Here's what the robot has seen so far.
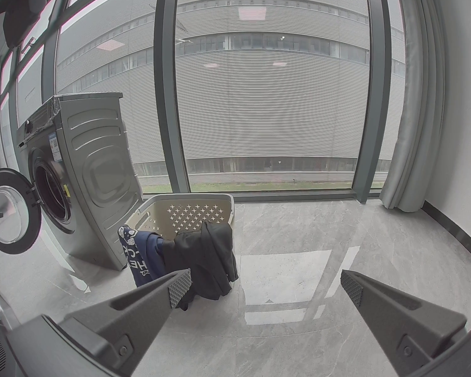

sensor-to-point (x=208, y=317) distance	52.2 cm
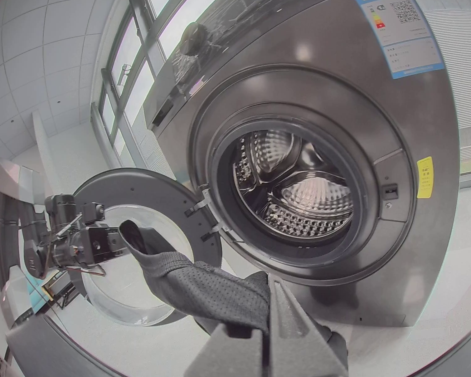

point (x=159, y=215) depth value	37.3 cm
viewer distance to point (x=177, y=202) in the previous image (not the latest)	69.9 cm
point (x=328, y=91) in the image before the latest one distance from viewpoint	92.2 cm
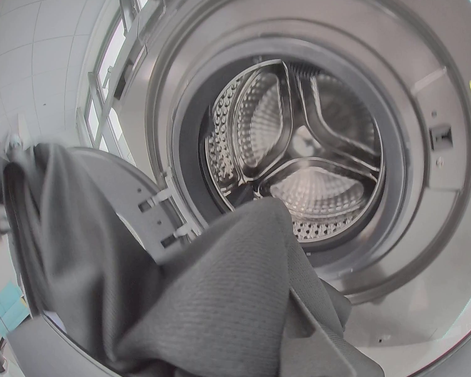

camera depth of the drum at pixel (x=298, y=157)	42.7 cm
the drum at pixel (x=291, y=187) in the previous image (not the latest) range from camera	59.1 cm
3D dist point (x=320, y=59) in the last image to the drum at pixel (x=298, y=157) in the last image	34.6 cm
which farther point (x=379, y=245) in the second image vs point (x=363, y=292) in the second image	point (x=363, y=292) in the second image
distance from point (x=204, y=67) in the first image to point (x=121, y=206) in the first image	98.9 cm
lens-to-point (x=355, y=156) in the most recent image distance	33.9 cm
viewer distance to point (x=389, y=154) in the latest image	9.8 cm
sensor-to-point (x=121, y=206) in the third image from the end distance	77.0 cm
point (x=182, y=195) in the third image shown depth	29.7 cm
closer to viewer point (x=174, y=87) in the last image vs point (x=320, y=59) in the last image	point (x=320, y=59) in the last image
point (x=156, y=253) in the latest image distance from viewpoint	28.2 cm
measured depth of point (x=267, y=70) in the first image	91.4 cm
